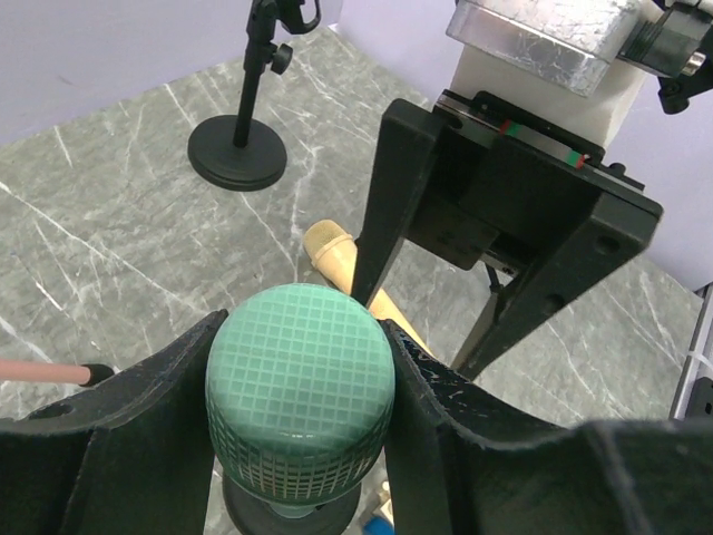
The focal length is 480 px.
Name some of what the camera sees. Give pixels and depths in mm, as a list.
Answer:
- mint green microphone (299, 407): 96 mm

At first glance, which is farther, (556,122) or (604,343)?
(604,343)

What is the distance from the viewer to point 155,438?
0.256 feet

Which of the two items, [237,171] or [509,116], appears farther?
[237,171]

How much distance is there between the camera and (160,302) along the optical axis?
1.414 ft

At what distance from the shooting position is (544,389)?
511mm

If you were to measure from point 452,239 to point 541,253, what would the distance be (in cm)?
5.5

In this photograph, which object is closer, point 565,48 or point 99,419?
point 99,419

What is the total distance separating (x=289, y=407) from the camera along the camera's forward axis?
0.312 ft

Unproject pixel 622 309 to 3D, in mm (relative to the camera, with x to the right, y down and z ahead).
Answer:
(332, 52, 622)

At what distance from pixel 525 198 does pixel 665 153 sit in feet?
1.933

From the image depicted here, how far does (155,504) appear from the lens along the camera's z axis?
0.078m

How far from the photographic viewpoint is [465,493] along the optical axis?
2.40 inches

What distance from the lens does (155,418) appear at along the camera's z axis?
0.078 metres

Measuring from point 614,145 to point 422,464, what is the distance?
0.720m

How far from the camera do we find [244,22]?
649 mm

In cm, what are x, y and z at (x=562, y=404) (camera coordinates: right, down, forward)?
(21.1, 14.1, 50.8)

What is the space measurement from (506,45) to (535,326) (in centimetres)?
11.1
